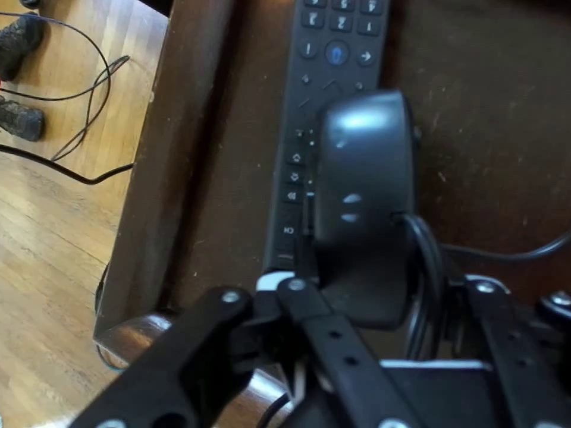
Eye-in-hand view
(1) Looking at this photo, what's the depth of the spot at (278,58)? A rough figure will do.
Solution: 10in.
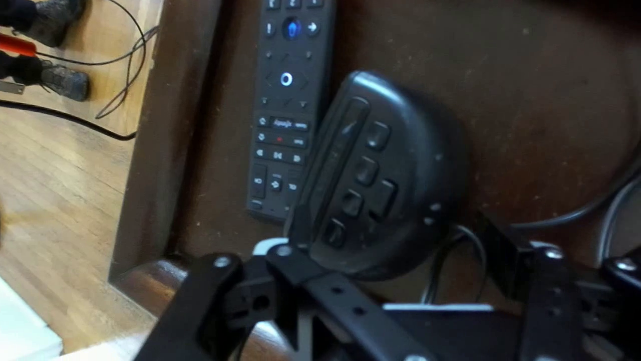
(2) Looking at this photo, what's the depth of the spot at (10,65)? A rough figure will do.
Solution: 55in.
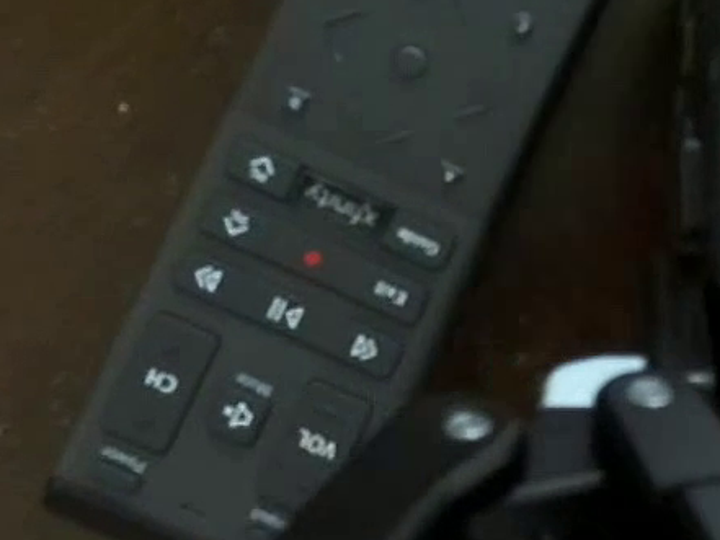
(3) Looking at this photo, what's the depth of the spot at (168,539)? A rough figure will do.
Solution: 7in.
